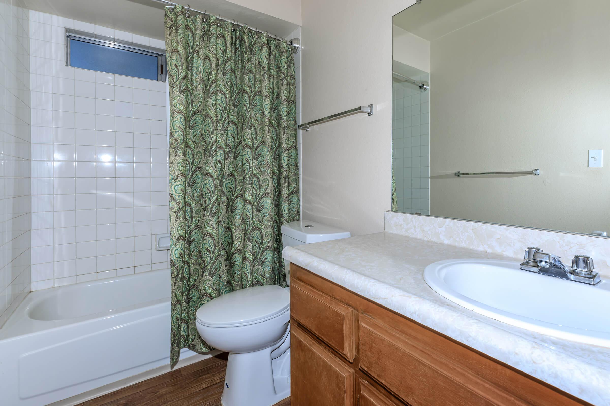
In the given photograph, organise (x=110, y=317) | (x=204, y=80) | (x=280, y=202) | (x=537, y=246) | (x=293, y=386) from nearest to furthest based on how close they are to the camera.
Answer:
(x=537, y=246), (x=293, y=386), (x=110, y=317), (x=204, y=80), (x=280, y=202)

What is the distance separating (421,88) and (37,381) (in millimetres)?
2137

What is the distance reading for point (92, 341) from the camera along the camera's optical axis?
55.4 inches

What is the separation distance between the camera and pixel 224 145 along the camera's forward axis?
1.78 metres

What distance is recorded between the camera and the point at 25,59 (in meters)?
1.70

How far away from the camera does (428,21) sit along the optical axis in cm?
118

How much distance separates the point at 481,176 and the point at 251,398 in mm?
1421

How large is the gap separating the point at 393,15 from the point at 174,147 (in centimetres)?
129

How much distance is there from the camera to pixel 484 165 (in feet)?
3.22

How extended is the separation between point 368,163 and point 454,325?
1.08 m

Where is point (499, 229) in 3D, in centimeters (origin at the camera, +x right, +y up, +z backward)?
(63, -9, -92)

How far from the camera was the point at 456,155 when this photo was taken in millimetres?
1089

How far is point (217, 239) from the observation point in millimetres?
1768

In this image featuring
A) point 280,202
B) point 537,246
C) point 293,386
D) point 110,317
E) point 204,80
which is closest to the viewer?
point 537,246

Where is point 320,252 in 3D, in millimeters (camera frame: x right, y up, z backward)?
(53, -167, -969)

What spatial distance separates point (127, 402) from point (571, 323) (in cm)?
187

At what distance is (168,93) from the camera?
1638 millimetres

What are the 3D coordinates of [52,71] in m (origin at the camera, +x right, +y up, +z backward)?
(-1.63, 0.85, -1.85)

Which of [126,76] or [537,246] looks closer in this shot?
[537,246]

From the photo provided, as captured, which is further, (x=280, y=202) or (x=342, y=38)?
(x=280, y=202)

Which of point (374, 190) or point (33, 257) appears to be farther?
point (33, 257)

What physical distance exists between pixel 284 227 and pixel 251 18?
1.40 meters

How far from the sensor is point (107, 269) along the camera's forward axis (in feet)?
6.72
